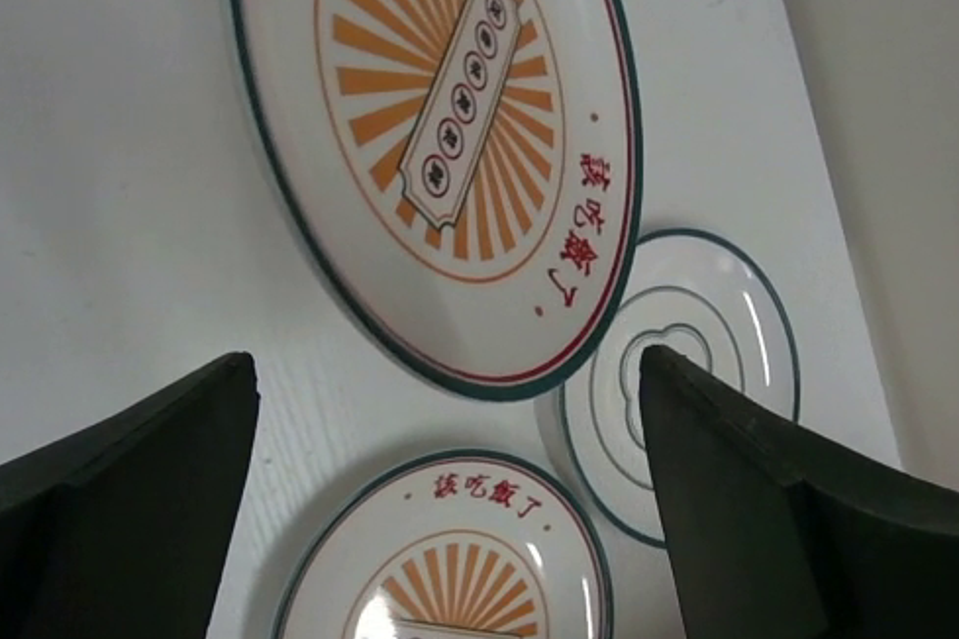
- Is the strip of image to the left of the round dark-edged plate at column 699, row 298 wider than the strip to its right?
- yes
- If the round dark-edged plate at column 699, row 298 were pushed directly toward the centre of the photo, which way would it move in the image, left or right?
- left
